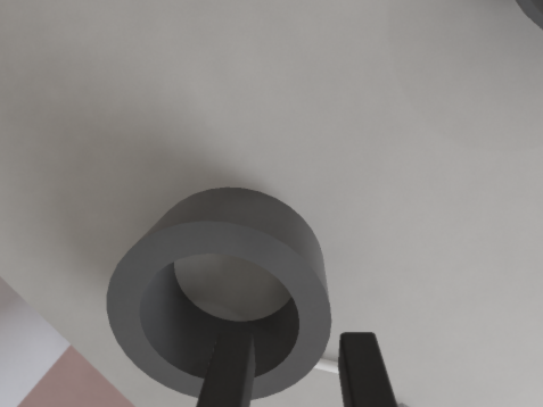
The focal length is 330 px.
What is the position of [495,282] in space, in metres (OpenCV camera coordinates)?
(0.137, 0.048, 0.192)

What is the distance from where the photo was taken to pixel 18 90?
0.176 metres

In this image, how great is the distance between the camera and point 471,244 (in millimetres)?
185

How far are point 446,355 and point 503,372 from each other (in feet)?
0.149

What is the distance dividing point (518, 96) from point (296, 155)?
111 mm

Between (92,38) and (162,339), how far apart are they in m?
0.149

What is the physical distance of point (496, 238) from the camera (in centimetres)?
18.2

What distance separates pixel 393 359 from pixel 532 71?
0.609ft

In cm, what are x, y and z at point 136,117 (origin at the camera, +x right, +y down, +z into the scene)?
(-6.7, -4.2, 17.6)

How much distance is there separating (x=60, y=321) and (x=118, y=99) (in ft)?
0.501

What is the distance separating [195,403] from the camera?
24.3 centimetres

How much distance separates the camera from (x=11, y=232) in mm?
204

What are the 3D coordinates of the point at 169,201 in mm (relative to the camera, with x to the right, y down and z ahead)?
(-56, 0, 190)

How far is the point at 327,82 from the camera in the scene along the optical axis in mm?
163

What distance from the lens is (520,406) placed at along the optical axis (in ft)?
0.736

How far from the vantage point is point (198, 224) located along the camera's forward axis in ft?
0.459

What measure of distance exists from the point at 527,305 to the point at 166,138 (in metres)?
0.236

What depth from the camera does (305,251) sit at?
0.151m
